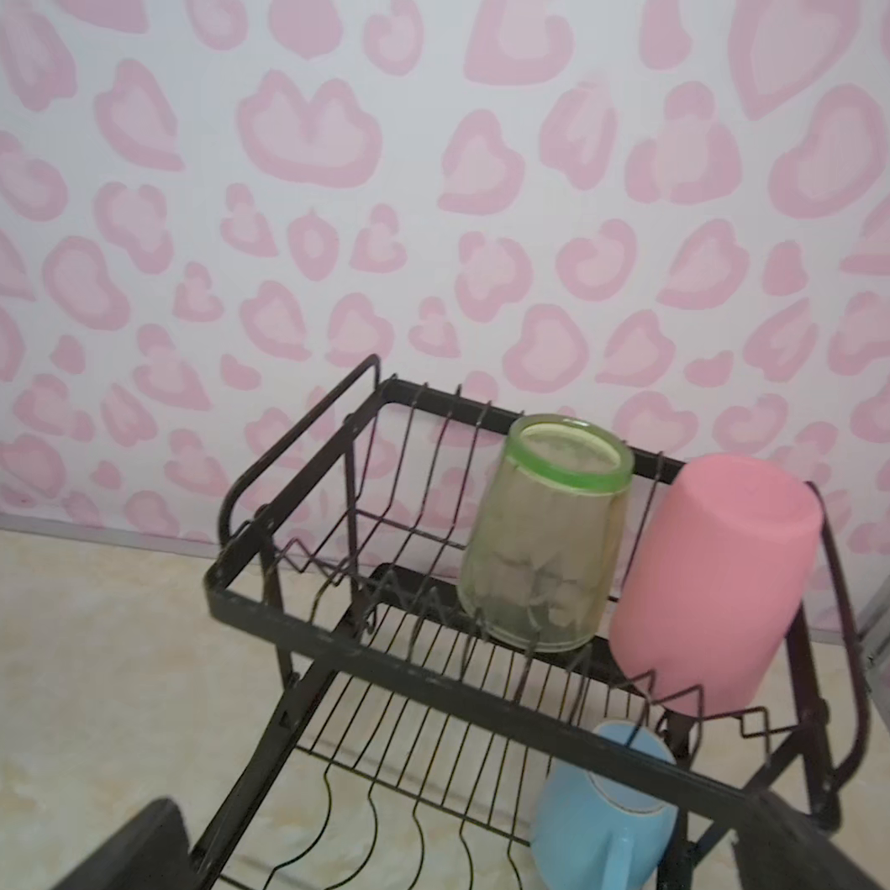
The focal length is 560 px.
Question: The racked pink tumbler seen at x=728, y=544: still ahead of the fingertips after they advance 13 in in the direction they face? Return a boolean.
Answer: False

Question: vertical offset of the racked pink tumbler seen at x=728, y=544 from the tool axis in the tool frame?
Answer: Down: 1.2 in.

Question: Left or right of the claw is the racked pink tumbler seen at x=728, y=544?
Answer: Right.

